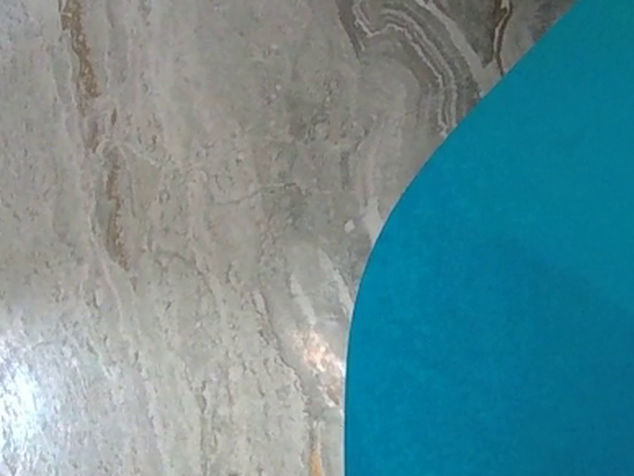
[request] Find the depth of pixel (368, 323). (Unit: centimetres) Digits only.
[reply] 12.6
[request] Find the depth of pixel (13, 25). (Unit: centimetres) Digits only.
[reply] 22.7
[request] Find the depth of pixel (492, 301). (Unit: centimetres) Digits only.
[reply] 11.3
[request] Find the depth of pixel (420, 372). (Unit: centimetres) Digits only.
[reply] 11.8
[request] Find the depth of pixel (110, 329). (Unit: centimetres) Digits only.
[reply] 18.5
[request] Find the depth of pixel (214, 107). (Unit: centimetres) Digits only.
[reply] 17.2
